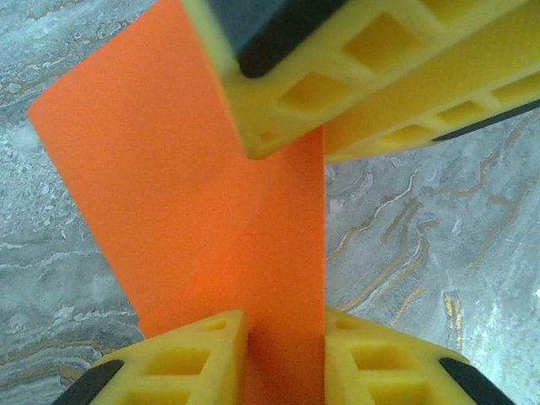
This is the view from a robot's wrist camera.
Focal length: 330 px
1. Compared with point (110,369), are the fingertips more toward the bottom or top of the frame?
top
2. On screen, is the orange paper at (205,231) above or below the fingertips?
above
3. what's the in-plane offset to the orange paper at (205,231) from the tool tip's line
left by 2.5 cm, then up by 1.5 cm
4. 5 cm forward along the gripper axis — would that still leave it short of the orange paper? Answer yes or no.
no
